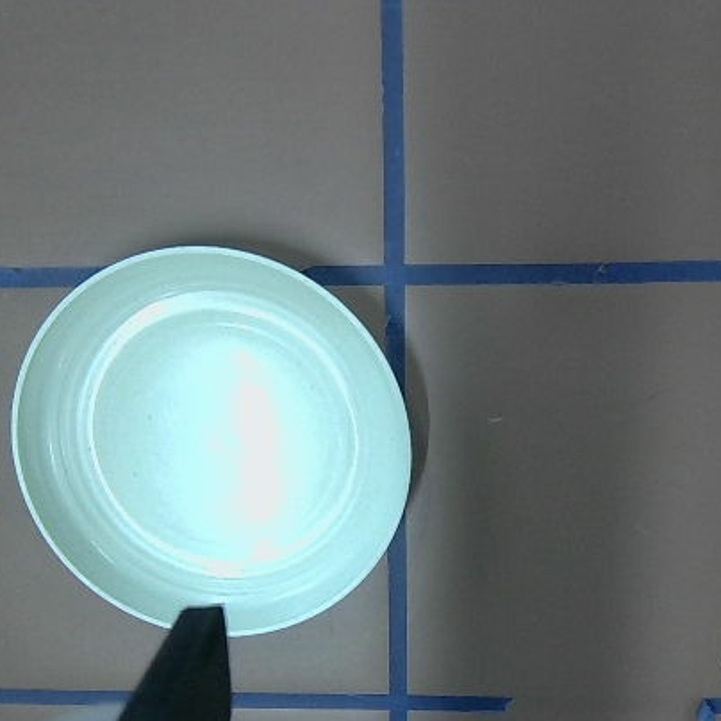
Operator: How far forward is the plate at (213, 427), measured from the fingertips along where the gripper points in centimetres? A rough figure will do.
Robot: roughly 26 centimeters
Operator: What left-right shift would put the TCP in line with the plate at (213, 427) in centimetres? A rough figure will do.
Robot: left by 12 centimeters
